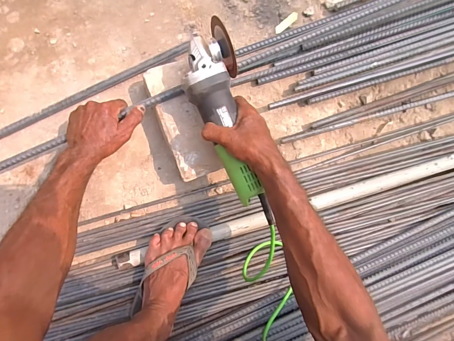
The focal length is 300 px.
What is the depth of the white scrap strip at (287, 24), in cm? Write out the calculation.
Opposite edges: (275, 33), (297, 14)
Physical span ≈ 6.2 cm
Span in the image = √((297 − 275)² + (33 − 14)²) = 29 px
Distance from the camera = focal length × physical span ÷ span in the image = 300 × 6.2 ÷ 29 = 64.1 cm
